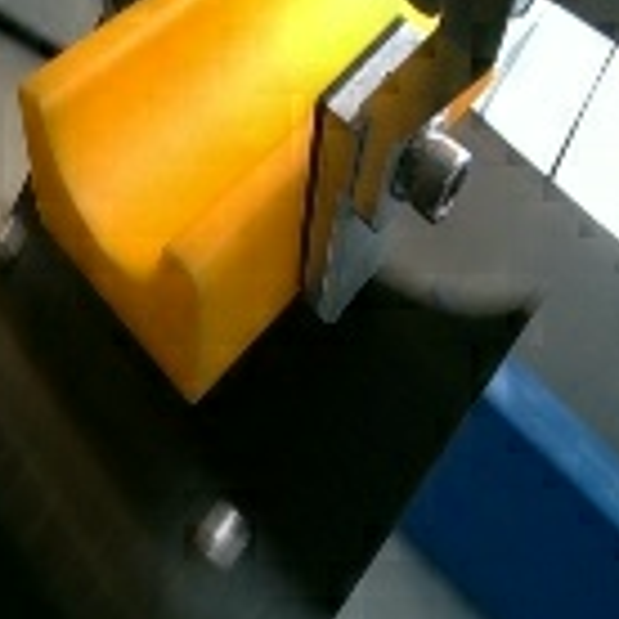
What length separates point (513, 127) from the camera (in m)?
0.70

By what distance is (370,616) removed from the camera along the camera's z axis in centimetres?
19.4

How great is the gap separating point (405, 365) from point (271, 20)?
0.197 ft

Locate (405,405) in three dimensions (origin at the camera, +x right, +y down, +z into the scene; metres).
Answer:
(0.020, 0.015, 0.152)

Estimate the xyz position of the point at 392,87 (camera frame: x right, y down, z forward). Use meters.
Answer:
(0.012, -0.025, 0.106)

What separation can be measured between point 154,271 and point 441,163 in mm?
46

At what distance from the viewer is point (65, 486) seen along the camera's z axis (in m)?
0.12

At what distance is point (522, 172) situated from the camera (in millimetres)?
580

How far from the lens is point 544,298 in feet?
1.84

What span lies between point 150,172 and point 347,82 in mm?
37

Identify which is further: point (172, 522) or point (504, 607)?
point (504, 607)

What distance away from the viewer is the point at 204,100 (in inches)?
4.92

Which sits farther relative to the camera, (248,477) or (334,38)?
(248,477)

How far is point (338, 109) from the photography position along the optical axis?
0.342 ft

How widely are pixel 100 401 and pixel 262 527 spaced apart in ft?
0.14

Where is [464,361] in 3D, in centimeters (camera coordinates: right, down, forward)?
(3.1, 0.8, 14.8)

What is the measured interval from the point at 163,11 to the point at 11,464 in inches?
2.60

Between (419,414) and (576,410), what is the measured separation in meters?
0.43

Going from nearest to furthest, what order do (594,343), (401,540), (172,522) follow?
(172,522) → (401,540) → (594,343)

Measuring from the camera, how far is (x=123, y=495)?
0.431 feet

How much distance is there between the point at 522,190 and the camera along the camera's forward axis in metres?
0.58

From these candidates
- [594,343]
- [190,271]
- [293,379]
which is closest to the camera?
[190,271]
